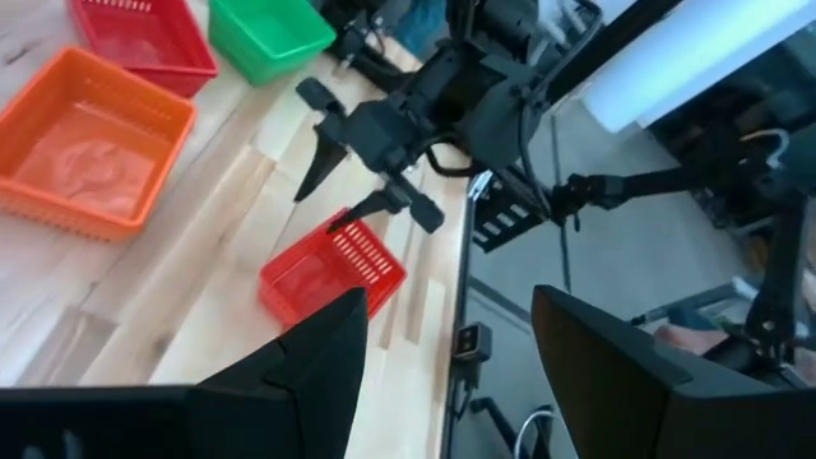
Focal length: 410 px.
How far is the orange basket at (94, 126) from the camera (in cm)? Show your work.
Real size ≈ 15.5 cm
Edge pixels: (47, 222), (120, 69)
Size in the image = √((120 − 47)² + (222 − 69)²) = 170 px
Depth = focal length × real size / size in the image = 410 × 15.5 / 170 = 37.4 cm
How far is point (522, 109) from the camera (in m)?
0.32
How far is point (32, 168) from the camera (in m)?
0.36
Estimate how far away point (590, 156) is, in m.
4.26
